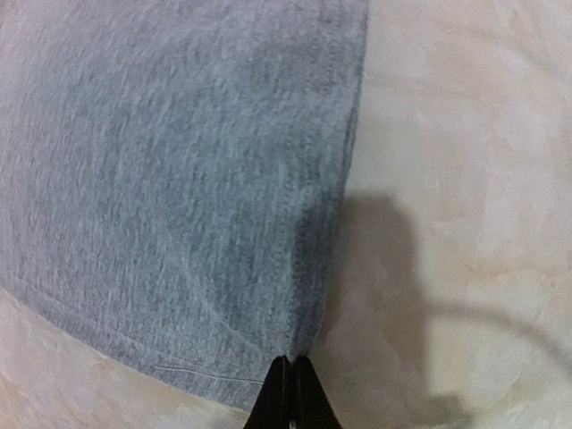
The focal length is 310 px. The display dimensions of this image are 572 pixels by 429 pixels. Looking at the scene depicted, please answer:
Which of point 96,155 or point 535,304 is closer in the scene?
point 535,304

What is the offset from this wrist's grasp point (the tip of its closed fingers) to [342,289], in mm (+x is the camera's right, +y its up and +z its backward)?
(16, 29, -1)

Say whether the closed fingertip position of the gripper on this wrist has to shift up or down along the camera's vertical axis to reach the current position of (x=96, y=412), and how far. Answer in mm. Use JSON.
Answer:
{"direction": "down", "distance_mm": 47}

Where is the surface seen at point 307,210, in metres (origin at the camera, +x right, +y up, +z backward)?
(0.006, 0.001, -0.097)

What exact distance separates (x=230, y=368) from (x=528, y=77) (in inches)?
6.29

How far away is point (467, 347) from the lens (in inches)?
3.43

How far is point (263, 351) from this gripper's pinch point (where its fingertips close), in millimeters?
12

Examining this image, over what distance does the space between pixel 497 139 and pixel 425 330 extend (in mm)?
70

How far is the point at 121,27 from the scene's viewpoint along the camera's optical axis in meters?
0.112

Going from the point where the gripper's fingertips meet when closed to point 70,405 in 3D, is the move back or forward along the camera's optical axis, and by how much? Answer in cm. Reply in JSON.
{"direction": "forward", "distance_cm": 2.0}

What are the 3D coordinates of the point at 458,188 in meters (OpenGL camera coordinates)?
(0.056, 0.008, -0.090)

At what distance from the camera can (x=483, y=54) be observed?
8.8 cm

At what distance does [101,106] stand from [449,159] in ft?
0.458

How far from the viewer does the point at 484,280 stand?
0.285 feet

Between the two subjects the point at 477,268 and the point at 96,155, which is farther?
the point at 96,155

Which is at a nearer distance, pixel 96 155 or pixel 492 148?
pixel 492 148

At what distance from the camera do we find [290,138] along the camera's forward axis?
9.8 centimetres

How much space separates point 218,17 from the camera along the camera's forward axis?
0.104 metres

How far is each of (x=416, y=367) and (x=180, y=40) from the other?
153 mm

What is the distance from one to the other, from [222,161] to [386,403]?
104 millimetres

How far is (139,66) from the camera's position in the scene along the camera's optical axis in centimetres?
10.9

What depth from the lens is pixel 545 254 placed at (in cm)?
8.3

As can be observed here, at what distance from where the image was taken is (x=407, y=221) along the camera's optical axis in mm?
92

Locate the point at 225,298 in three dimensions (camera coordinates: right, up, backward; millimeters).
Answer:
(-21, -29, -100)

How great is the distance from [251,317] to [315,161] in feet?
0.184
